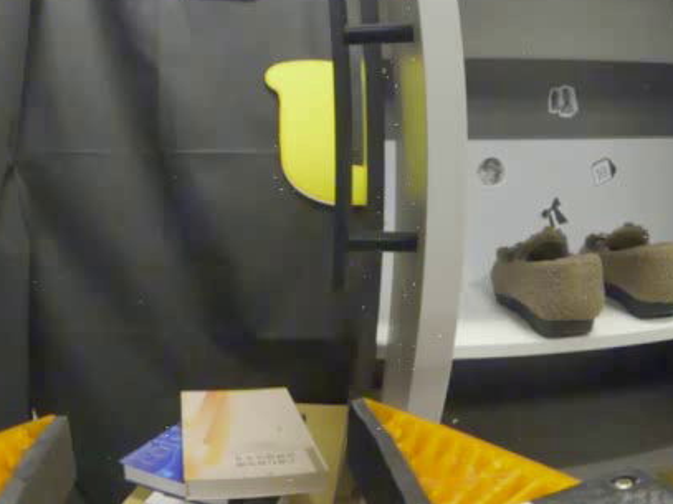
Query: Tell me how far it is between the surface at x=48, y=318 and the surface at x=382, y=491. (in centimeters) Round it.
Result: approx. 107 centimeters
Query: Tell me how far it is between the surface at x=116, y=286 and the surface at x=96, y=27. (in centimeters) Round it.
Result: approx. 62 centimeters
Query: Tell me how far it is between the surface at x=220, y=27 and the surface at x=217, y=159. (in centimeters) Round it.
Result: approx. 31 centimeters
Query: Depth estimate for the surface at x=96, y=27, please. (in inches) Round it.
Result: approx. 35 inches
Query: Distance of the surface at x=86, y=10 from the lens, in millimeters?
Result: approx. 889 millimeters
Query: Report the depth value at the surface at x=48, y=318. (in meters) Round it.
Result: approx. 1.00 meters
